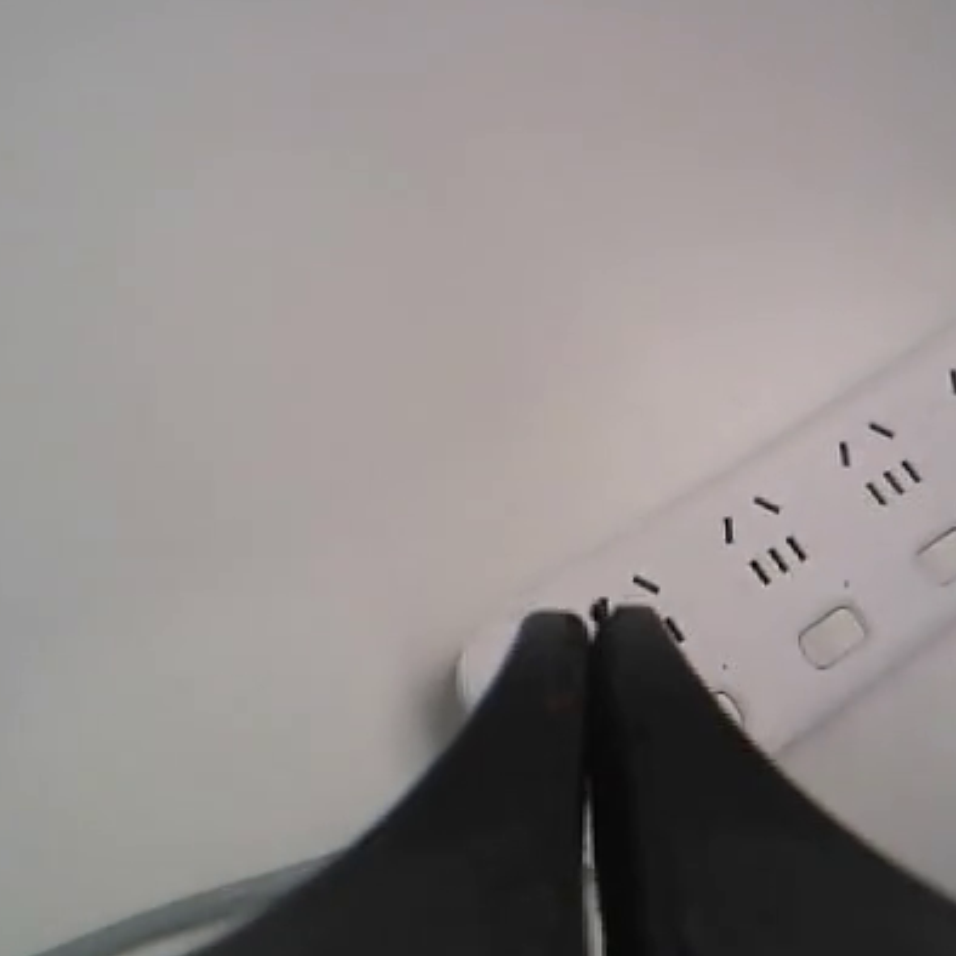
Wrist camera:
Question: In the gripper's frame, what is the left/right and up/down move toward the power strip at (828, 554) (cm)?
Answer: right 6.9, down 8.0

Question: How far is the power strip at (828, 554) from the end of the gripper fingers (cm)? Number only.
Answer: 22.8

